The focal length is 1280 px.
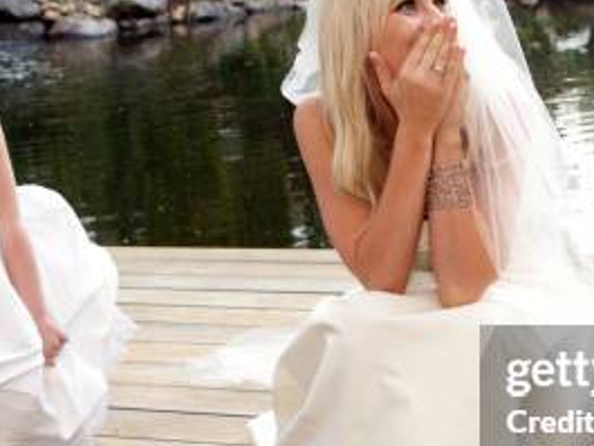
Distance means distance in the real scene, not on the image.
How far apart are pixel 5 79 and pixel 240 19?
14.5 ft

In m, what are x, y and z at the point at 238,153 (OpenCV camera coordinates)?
(-0.38, -0.46, 8.48)

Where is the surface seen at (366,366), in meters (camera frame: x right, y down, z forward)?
(0.10, 0.20, 1.81)

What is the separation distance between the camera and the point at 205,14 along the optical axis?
15.8 m

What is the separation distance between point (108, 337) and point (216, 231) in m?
4.61

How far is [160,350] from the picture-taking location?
10.6 ft

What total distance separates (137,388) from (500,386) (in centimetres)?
135

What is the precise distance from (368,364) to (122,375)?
1.37 metres

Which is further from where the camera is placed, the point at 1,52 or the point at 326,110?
the point at 1,52

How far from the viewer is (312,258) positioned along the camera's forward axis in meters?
3.90

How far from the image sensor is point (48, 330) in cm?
193

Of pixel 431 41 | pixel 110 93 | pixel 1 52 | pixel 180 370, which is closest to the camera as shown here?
pixel 431 41

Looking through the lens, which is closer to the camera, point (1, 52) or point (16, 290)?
point (16, 290)

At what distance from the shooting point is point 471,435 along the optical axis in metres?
1.76

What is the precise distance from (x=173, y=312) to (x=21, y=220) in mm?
1584

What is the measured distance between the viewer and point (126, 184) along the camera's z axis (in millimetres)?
7742

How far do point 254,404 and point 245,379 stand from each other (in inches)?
5.4

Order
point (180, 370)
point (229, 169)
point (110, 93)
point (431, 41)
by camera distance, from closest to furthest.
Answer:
point (431, 41) < point (180, 370) < point (229, 169) < point (110, 93)

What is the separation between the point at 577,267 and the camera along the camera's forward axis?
202cm

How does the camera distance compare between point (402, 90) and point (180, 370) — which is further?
point (180, 370)

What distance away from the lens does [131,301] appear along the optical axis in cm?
369

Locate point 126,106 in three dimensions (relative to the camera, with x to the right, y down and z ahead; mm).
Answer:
(-1351, -926, 10279)

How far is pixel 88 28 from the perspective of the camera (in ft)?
49.2
